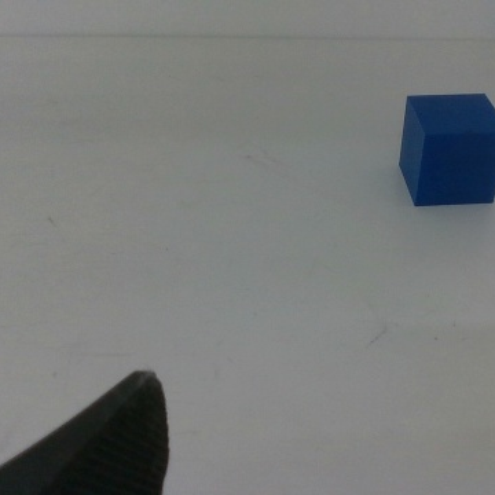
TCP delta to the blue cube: 6.7 cm to the right, 0.4 cm up and 25.7 cm forward.
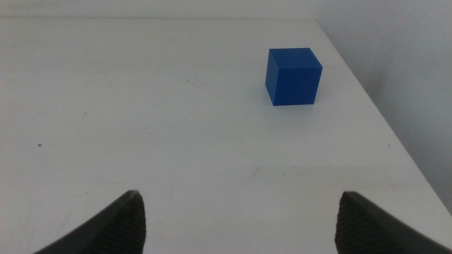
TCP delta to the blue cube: 6.9 cm to the right, 0.4 cm up and 25.6 cm forward.
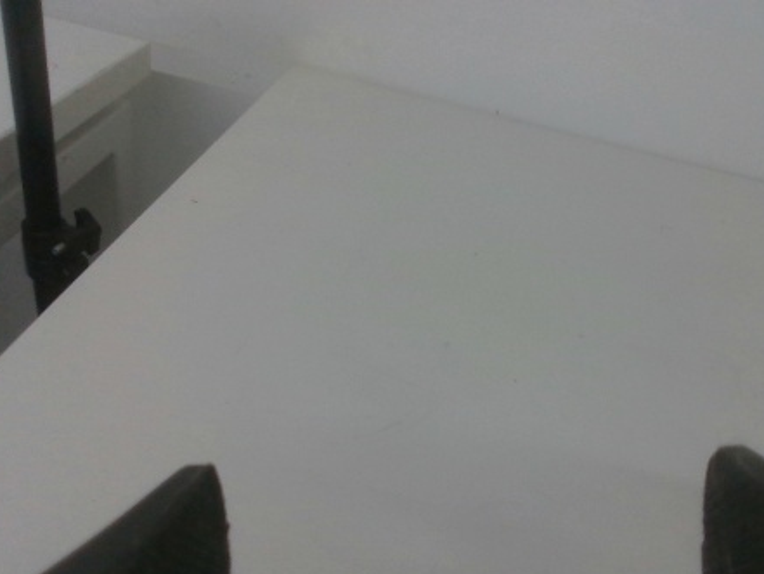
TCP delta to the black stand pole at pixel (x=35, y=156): 19.9 cm to the left, 0.1 cm up and 27.9 cm forward.
